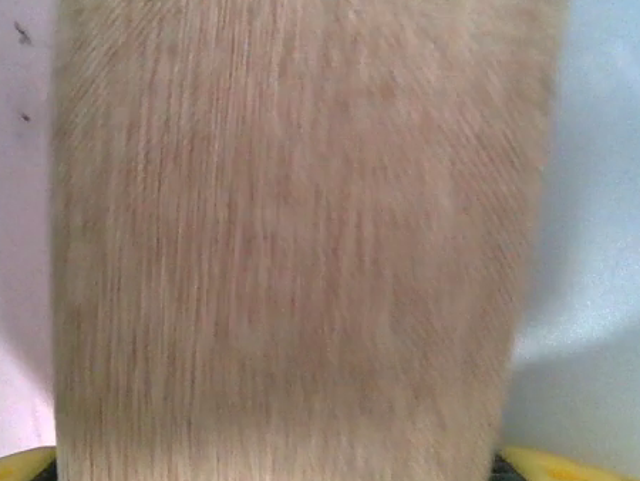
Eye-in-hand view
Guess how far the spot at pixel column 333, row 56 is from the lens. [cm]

6.5cm.

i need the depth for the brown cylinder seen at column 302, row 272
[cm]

6.8cm.

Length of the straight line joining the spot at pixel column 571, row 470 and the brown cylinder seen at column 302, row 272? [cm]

5.0cm.

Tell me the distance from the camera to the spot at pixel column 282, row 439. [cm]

7.1cm.

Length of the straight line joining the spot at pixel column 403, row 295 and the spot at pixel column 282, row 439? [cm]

2.4cm.

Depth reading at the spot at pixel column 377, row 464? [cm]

7.3cm.

